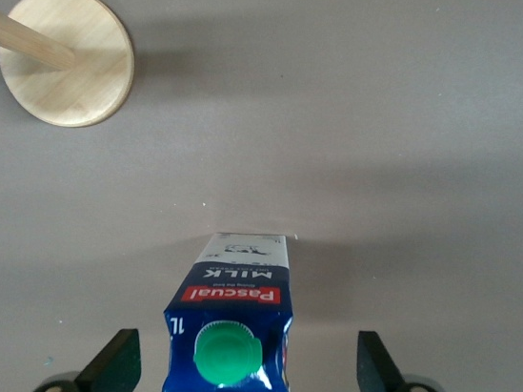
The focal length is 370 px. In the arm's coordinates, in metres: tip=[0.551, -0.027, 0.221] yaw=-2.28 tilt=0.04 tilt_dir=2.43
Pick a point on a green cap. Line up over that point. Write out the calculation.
Green cap: at (227, 349)
Where the gripper would land: (252, 317)
Gap right in the image ≈ -0.013 m
Gap up in the image ≈ -0.012 m
Image right, in the arm's axes = (cos(yaw), sin(yaw)) = (cos(-2.28), sin(-2.28)) = (-0.651, -0.759)
Image up, in the arm's axes = (-sin(yaw), cos(yaw)) = (0.759, -0.651)
Move = gap right · image right + gap up · image up = -0.013 · (-0.651, -0.759) + (-0.012) · (0.759, -0.651) = (-0.001, 0.018) m
New position = tip + move = (0.551, -0.027) + (-0.001, 0.018) = (0.550, -0.009) m
Length of the move = √((-0.001)² + 0.018²) = 0.018 m
Lined up before the move (within 0.02 m)? 0.018 < 0.02, so yes
